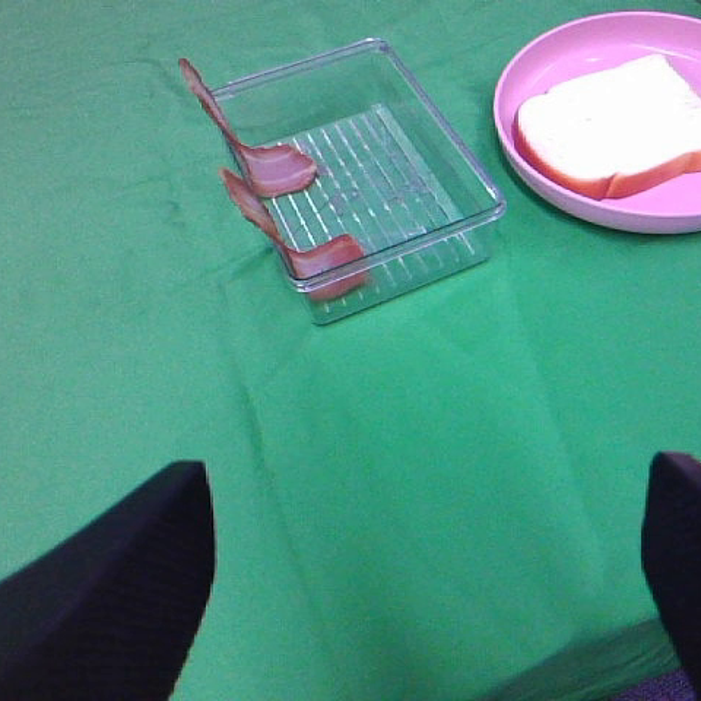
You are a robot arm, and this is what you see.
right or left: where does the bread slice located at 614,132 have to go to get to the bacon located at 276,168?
Left.
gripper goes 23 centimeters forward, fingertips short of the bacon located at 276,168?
Yes.
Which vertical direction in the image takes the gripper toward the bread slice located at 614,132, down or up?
Up.
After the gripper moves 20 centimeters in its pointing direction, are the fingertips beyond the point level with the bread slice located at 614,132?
No.
